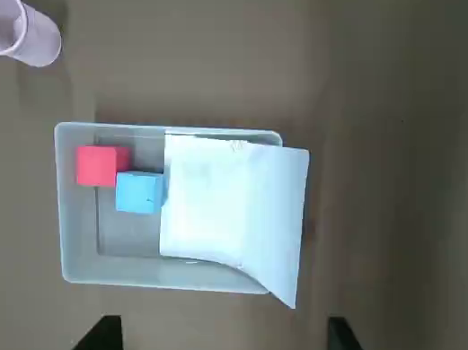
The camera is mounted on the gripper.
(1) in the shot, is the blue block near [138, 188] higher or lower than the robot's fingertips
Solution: higher
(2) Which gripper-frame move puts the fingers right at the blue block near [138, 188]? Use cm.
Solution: 16.5 centimetres left, then 3.3 centimetres up, then 39.4 centimetres forward
